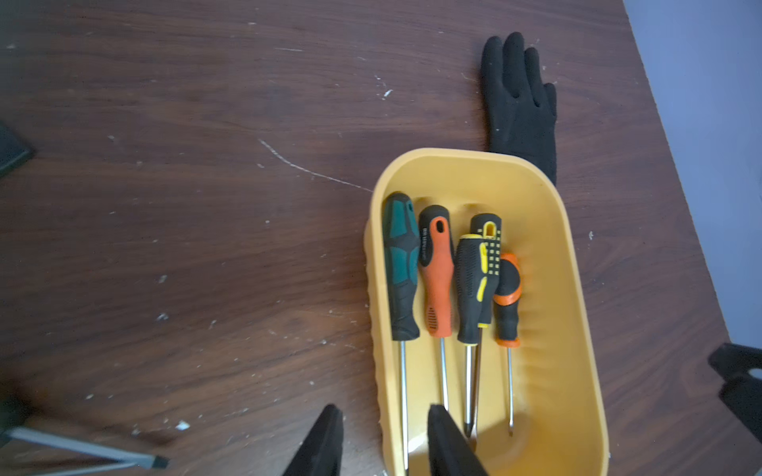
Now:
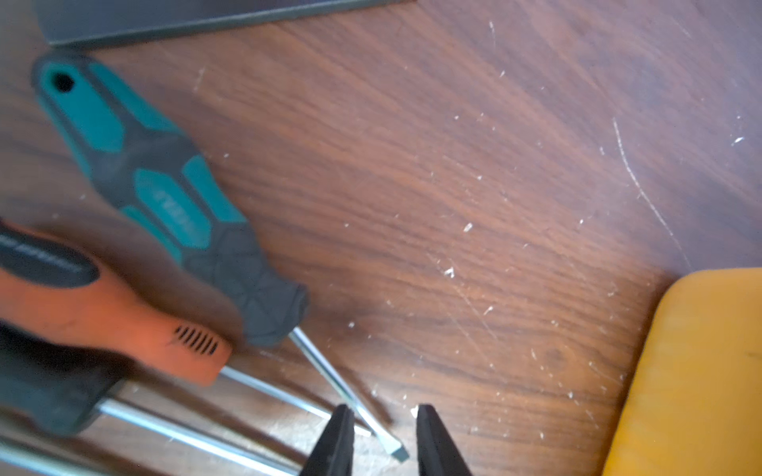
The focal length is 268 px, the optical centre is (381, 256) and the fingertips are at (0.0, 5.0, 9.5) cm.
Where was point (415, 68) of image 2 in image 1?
[57, 200]
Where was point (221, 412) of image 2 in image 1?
out of view
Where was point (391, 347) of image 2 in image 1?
[135, 393]
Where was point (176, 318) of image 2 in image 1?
out of view
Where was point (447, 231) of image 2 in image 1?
[145, 291]
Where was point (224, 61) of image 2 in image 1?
out of view
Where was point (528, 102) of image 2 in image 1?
[173, 169]
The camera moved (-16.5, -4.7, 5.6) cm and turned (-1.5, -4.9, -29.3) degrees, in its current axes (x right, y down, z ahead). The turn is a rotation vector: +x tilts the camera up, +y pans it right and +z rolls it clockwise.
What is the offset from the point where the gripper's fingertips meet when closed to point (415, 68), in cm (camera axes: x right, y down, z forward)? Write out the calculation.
In image 1: (57, 200)
Lens distortion: small
Corrected for the turn = (57, 200) rotated by (1.5, 4.9, 29.3) degrees = (167, 62)
Shift in x = 167 − 415 = -248 px
Pixels from centre = 167 − 381 = -214 px
Depth = (focal length × move right − pixels from centre × move ahead) ÷ shift = (268 × (-16.5) − (-214) × 5.6) ÷ (-248) = (-4422 − (-1198.4)) ÷ (-248) = -3223.6 ÷ (-248) = 13.0 cm
Right of the camera ≈ 1.6 cm
Down from the camera ≈ -8.6 cm
Offset = (right, down, depth) − fingertips = (1.6, -8.6, 13.0) − (0.0, 5.0, 9.5) = (1.6, -13.6, 3.5) cm
Between the fingers? no
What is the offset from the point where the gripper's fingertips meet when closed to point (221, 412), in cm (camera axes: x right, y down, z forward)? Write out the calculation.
In image 1: out of view, so can't triangulate
Estimated depth ≈ 10.7 cm
Right of the camera ≈ -6.4 cm
Down from the camera ≈ 5.8 cm
Offset = (right, down, depth) − fingertips = (-6.4, 5.8, 10.7) − (0.0, 5.0, 9.5) = (-6.4, 0.8, 1.2) cm
Between the fingers? no
